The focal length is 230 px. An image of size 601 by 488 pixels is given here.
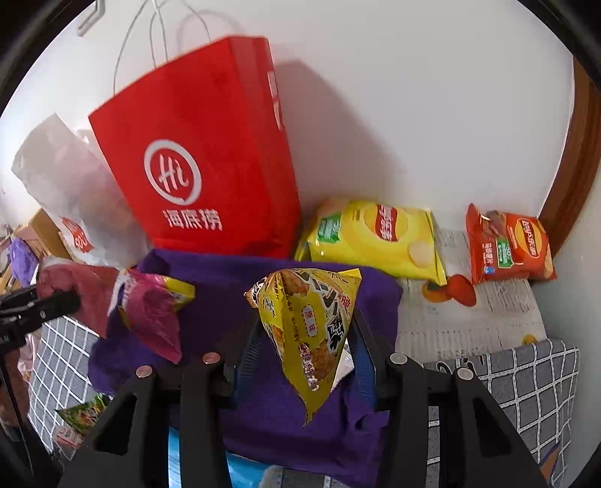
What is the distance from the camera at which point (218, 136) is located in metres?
0.169

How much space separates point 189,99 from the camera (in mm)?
143

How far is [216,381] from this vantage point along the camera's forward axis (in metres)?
0.068

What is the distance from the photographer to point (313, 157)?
0.291 meters

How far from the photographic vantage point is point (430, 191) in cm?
29.3

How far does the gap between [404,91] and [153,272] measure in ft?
1.363

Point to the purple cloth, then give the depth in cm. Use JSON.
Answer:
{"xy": [225, 285], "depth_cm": 28.4}

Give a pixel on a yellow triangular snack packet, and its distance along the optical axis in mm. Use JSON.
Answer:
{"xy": [312, 319], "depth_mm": 85}

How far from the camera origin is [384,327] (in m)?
0.199

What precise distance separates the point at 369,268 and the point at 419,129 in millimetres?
188

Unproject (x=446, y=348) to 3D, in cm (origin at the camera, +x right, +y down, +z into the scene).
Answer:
(15.0, 9.9, 19.9)

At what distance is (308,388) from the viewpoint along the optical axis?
0.259 feet

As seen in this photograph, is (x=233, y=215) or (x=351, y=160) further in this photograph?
(x=351, y=160)

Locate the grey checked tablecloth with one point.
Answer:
(526,379)

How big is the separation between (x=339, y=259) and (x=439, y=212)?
0.632 feet

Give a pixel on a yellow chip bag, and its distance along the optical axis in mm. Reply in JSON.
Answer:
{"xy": [376, 237], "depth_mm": 270}

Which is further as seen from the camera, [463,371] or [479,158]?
[479,158]

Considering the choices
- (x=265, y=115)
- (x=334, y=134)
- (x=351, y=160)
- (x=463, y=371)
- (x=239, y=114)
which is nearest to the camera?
(x=463, y=371)

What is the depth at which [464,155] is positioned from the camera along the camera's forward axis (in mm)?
241

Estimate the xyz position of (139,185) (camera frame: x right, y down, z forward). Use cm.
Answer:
(-20.9, -8.9, 22.8)

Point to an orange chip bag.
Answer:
(507, 248)

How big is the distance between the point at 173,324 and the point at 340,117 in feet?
1.036
